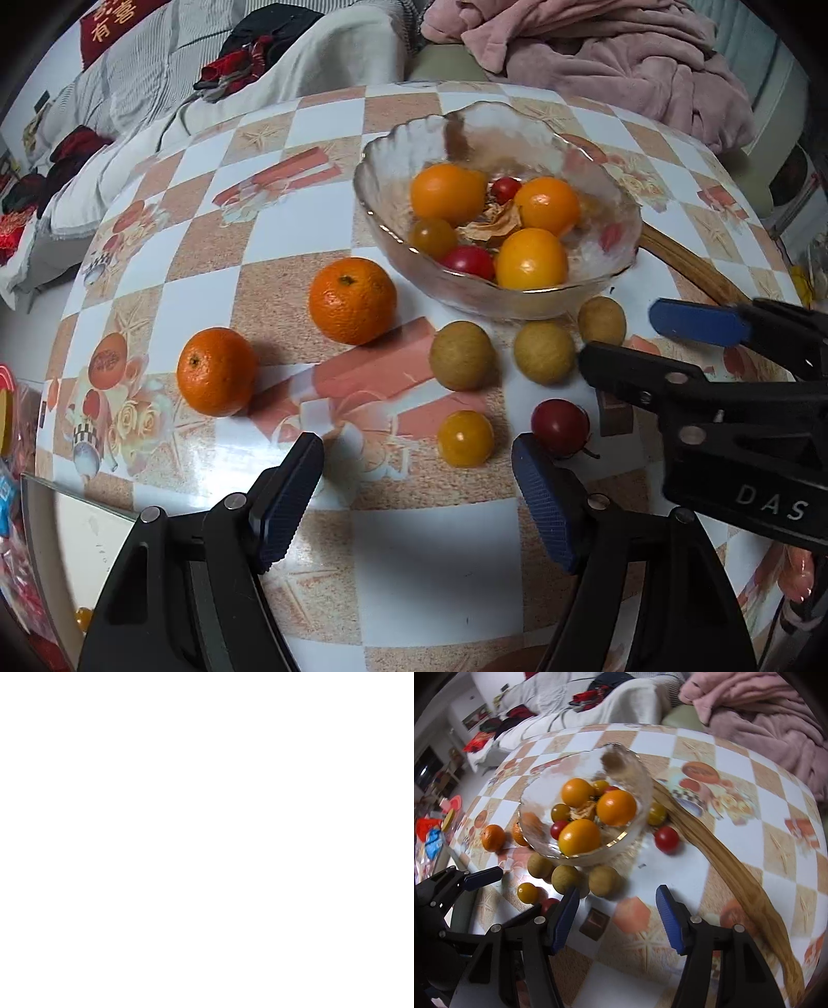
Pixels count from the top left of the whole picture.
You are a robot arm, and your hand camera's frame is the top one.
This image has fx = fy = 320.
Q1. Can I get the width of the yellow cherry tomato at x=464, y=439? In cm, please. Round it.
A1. It measures about 2 cm.

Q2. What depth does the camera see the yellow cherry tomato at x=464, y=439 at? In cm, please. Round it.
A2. It's 11 cm away.

